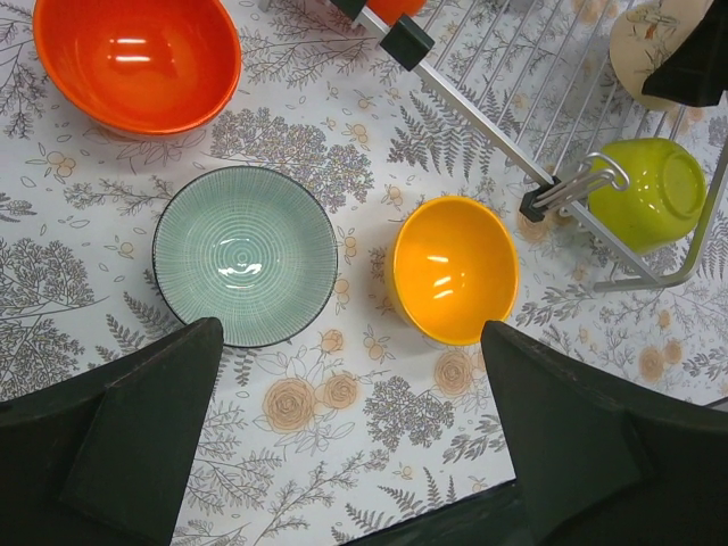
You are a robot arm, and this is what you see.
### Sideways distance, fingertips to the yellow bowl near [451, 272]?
81 millimetres right

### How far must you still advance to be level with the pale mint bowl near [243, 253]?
Approximately 132 millimetres

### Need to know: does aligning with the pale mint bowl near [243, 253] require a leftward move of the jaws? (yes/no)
Yes

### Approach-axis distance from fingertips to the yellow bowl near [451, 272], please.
Approximately 161 millimetres

